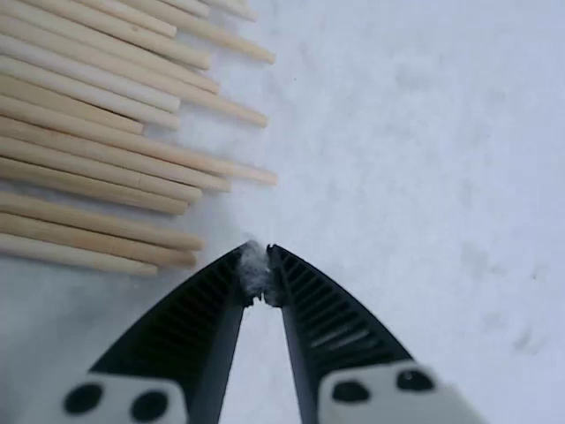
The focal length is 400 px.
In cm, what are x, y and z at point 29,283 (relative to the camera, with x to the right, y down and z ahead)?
(-8.4, 2.3, 12.8)

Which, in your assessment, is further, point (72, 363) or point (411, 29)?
point (411, 29)

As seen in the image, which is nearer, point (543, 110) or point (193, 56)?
point (193, 56)

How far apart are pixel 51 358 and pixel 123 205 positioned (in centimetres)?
5.3

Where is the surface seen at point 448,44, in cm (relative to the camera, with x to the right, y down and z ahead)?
(7.5, -7.9, 18.9)

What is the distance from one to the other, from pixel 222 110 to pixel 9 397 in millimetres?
117

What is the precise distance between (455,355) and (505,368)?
31 mm

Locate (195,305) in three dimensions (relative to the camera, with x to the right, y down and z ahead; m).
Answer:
(-0.025, 0.024, 0.104)

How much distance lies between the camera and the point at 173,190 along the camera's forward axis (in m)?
0.139

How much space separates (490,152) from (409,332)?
0.313ft

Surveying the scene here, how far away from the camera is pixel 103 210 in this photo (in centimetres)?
13.5

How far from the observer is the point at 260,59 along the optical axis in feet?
0.521

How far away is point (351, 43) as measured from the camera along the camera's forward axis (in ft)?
0.562

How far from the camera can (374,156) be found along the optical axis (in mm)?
172

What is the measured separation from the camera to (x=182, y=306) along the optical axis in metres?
0.104

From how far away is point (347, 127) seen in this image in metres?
0.169

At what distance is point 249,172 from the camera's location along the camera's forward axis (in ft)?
0.501

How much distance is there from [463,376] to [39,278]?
0.576ft

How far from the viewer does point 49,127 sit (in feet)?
0.423

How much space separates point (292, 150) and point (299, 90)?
25 mm

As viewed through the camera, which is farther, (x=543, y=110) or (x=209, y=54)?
(x=543, y=110)
